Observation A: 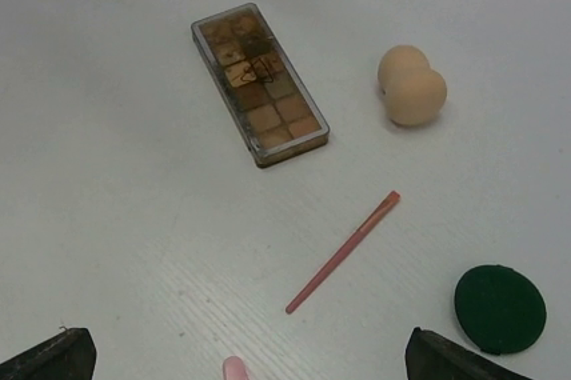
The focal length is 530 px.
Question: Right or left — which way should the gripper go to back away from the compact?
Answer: Left.

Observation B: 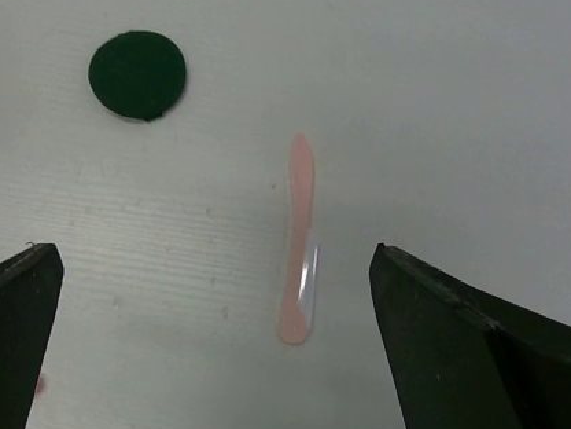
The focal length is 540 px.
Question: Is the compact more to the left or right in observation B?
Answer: Left.

